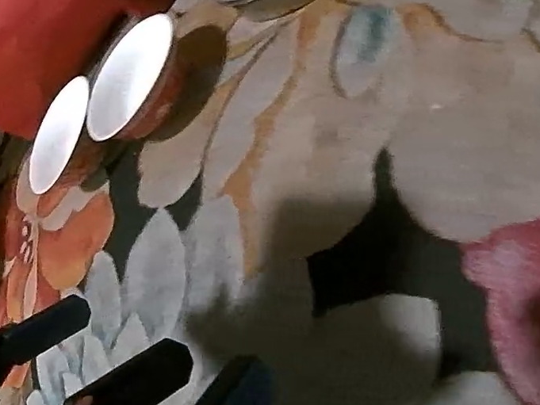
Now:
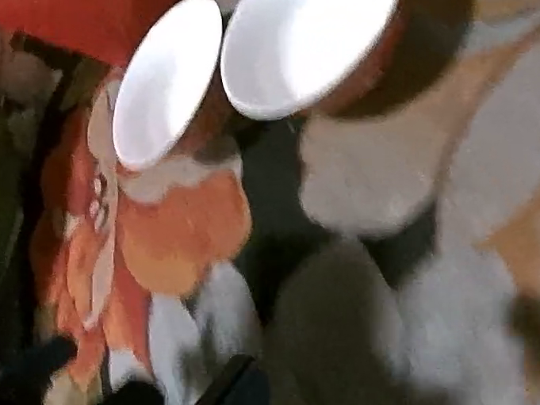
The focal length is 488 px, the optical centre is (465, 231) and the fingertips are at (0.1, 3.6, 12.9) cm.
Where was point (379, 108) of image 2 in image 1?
[179, 128]
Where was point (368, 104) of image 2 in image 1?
[171, 127]
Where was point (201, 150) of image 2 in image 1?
[86, 183]
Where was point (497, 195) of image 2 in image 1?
[229, 160]
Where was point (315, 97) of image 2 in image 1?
[128, 121]
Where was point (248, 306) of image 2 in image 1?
[113, 274]
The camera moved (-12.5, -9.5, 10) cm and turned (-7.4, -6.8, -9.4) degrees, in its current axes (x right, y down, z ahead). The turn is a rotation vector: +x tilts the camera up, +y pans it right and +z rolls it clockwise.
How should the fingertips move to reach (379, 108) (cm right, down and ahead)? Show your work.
Match in image 1: (179, 128)
Lens distortion: too large to triangulate
Estimated depth ≈ 24.2 cm
Right of the camera ≈ -4.4 cm
Down from the camera ≈ -6.3 cm
From the fingertips = (right, down, depth) - fingertips = (-4.4, -6.3, 24.2) - (0.1, 3.6, 12.9) = (-4.5, -9.9, 11.3) cm
If I closed now, would that point be between the fingertips? no
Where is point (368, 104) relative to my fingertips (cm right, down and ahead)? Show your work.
Match in image 1: (171, 127)
Lens distortion: too large to triangulate
Estimated depth ≈ 24.5 cm
Right of the camera ≈ -5.0 cm
Down from the camera ≈ -6.6 cm
From the fingertips = (right, down, depth) - fingertips = (-5.0, -6.6, 24.5) - (0.1, 3.6, 12.9) = (-5.1, -10.2, 11.6) cm
If I closed now, would that point be between the fingertips? no
